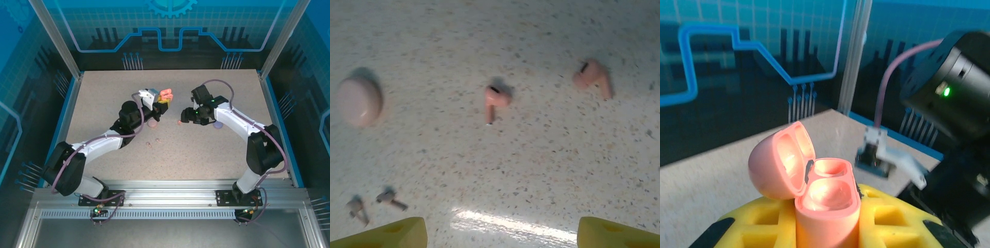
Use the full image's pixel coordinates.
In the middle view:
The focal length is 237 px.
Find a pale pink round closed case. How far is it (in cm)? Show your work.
Position in the image: (358, 100)
Endpoints: (354, 75), (366, 126)
Span in the image = √((366 − 354)² + (126 − 75)²) = 52 px
Physical span ≈ 5.0 cm
Depth = focal length × physical span ÷ span in the image = 237 × 5.0 ÷ 52 = 22.8 cm
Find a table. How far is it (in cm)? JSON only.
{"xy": [546, 175], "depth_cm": 19.1}
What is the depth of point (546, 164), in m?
0.190
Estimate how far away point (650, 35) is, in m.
0.156
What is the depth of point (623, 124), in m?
0.168
